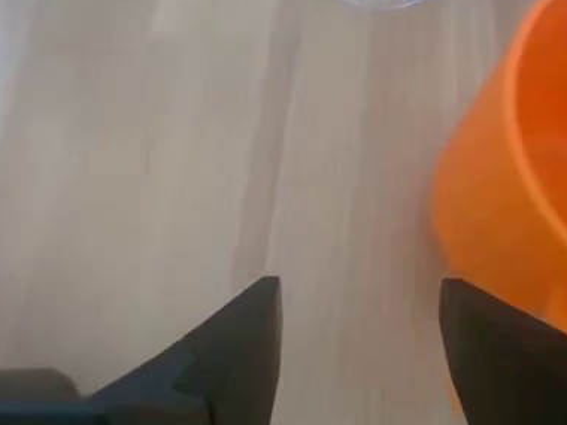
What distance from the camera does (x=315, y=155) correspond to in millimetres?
347

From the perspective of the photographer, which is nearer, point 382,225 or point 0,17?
point 382,225

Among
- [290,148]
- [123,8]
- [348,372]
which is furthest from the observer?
[123,8]

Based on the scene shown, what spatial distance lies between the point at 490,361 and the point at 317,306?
0.244m

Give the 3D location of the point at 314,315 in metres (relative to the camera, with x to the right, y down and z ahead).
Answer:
(0.021, 0.069, 0.320)

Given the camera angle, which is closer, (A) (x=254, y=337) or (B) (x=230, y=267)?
(A) (x=254, y=337)

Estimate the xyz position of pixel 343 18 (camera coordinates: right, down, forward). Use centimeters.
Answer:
(4.7, -15.0, 37.5)

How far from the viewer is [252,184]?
0.345 m

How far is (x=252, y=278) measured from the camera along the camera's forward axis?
32.8 centimetres

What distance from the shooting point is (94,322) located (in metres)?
0.326

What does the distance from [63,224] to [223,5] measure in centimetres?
20.5

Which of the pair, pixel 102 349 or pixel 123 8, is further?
pixel 123 8

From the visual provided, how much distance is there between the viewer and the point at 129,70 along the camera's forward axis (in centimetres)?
37.4

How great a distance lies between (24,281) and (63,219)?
4.8 centimetres

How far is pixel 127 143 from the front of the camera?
1.175ft

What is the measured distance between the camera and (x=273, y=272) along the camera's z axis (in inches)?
12.93

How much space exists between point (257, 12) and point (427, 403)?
0.310 metres

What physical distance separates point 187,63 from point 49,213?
0.148 m

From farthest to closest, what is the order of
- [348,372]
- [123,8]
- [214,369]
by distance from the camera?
1. [123,8]
2. [348,372]
3. [214,369]

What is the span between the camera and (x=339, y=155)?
346 mm

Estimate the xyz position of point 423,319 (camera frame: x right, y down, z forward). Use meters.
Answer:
(0.093, 0.071, 0.315)

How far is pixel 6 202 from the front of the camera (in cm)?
35.2

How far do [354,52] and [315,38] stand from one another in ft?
0.105
